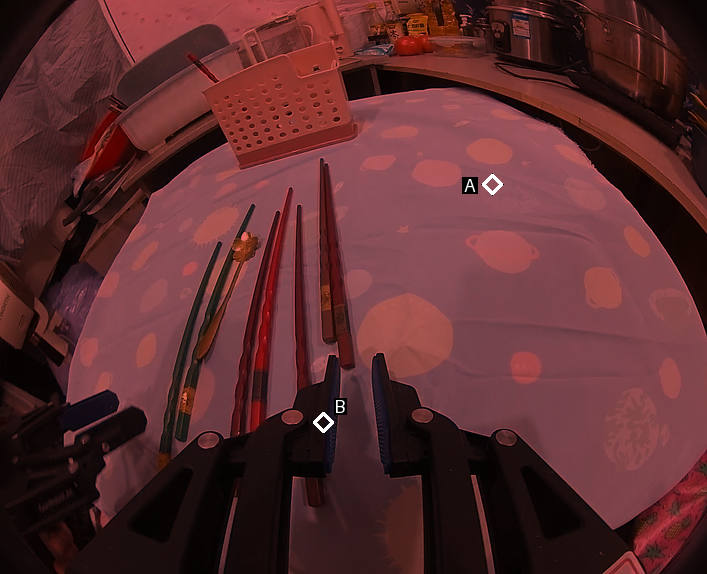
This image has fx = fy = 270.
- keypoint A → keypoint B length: 23.6 centimetres
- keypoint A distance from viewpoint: 21.1 centimetres
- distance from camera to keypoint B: 7.4 centimetres
